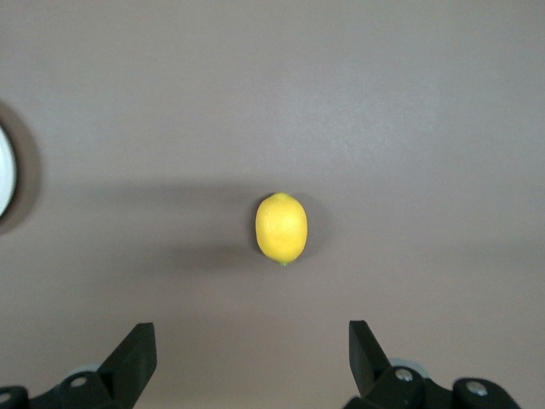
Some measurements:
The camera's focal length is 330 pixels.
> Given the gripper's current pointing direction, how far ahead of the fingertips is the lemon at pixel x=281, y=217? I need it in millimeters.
around 227 millimeters
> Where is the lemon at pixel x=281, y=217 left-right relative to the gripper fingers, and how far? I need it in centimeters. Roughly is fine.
right by 2 centimeters
